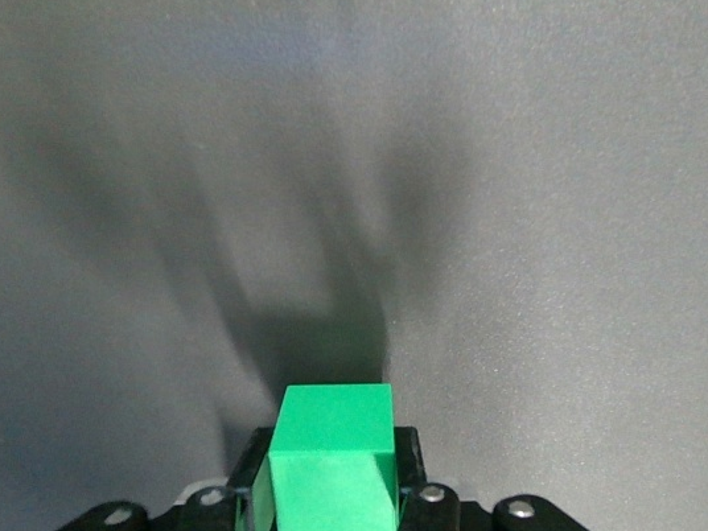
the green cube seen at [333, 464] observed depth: 0.137 m
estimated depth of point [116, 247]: 0.172 m
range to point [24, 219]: 0.172 m
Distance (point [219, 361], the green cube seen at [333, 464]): 0.066 m
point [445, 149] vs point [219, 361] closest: Point [445, 149]
